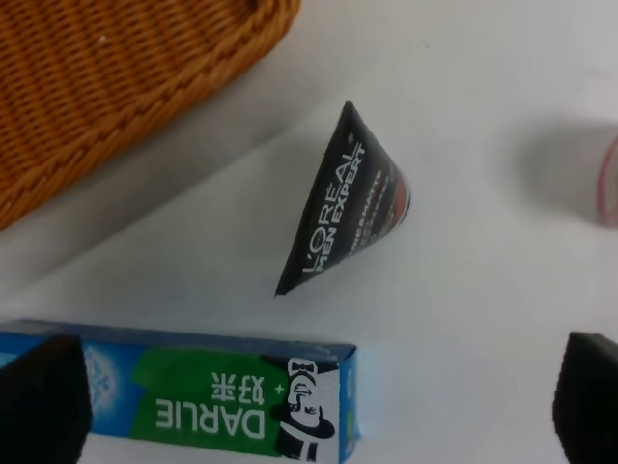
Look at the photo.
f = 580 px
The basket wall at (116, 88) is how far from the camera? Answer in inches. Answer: 14
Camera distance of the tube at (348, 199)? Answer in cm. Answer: 24
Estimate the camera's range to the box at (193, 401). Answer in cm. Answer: 33
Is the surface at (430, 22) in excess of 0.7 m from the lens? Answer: No.
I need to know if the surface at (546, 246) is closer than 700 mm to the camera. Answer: Yes.
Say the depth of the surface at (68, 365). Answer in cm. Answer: 10
